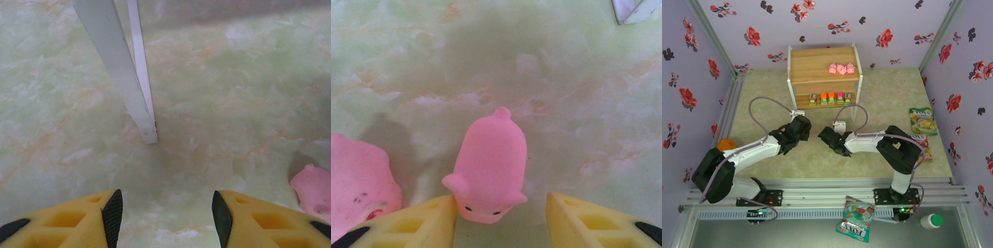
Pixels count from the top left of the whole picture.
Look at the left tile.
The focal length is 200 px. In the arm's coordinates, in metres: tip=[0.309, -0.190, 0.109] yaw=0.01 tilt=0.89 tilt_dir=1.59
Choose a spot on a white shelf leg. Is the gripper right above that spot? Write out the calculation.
White shelf leg: pixel (124, 77)
Spot straight below the gripper: (169, 195)
Offset right in the image ≈ -0.021 m
Offset up in the image ≈ 0.047 m
Image right, in the arm's axes = (cos(yaw), sin(yaw)) = (cos(0.01), sin(0.01)) = (1.000, 0.010)
Image up, in the arm's axes = (-sin(yaw), cos(yaw)) = (-0.010, 1.000)
Move = offset right × image right + offset up × image up = -0.021 × (1.000, 0.010) + 0.047 × (-0.010, 1.000) = (-0.021, 0.047) m
New position = tip + move = (0.309, -0.190) + (-0.021, 0.047) = (0.288, -0.143) m
Distance to move = √((-0.021)² + 0.047²) = 0.051 m
Lined up (within 0.02 m)? 0.051 ≥ 0.02, so no
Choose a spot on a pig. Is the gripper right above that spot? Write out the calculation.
Pig: pixel (313, 188)
Spot straight below the gripper: (169, 195)
Offset right in the image ≈ 0.113 m
Offset up in the image ≈ 0.005 m
Image right, in the arm's axes = (cos(yaw), sin(yaw)) = (cos(0.01), sin(0.01)) = (1.000, 0.010)
Image up, in the arm's axes = (-sin(yaw), cos(yaw)) = (-0.010, 1.000)
Move = offset right × image right + offset up × image up = 0.113 × (1.000, 0.010) + 0.005 × (-0.010, 1.000) = (0.113, 0.006) m
New position = tip + move = (0.309, -0.190) + (0.113, 0.006) = (0.422, -0.184) m
Distance to move = √(0.113² + 0.006²) = 0.113 m
Lined up (within 0.02 m)? 0.113 ≥ 0.02, so no
